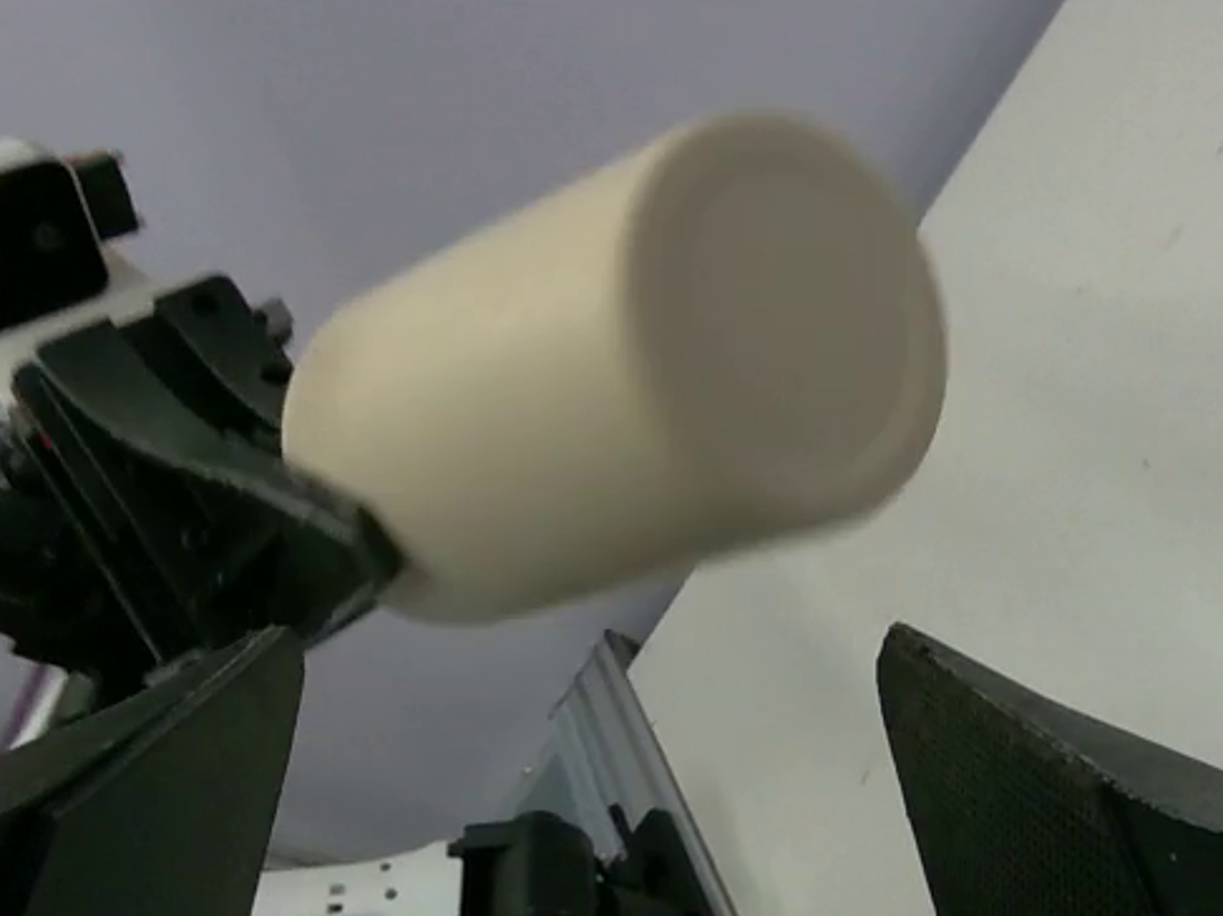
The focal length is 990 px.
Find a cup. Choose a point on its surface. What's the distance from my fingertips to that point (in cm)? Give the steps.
Where the fingertips would meet: pixel (584, 623), depth ≈ 14.9 cm
Cup: pixel (625, 366), depth ≈ 13.8 cm
Forward = object depth - fingertip depth = 13.8 - 14.9 = -1.1 cm
Right of the fingertips ≈ 0.6 cm
Down from the fingertips ≈ -3.7 cm
Straight-line distance = √(forward² + right² + down²) = √((-1.1)² + 0.6² + (-3.7)²) = 3.9 cm
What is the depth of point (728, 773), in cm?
62.7
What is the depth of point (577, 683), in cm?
83.7
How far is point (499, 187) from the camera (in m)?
0.655
